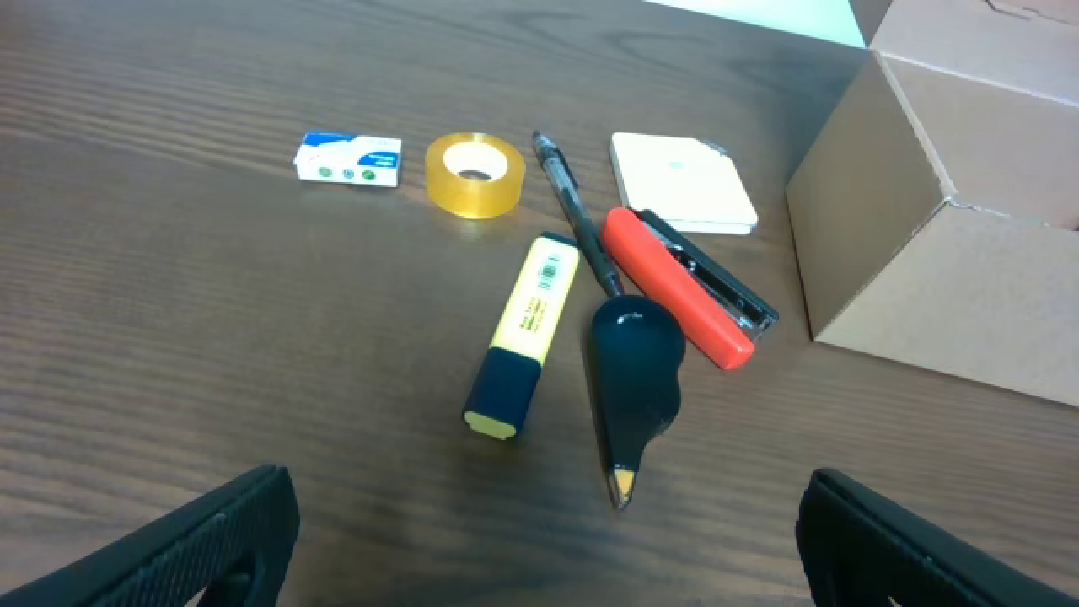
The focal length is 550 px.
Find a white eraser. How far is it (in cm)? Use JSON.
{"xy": [339, 157], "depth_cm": 29.3}
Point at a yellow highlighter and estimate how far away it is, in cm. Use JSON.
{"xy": [496, 407], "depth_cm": 21.7}
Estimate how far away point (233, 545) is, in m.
0.08
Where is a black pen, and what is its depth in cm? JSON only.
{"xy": [557, 167], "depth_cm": 32.9}
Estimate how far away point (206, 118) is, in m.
0.32
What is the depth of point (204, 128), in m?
0.31
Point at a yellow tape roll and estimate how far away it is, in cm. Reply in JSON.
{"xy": [474, 162], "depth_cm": 31.2}
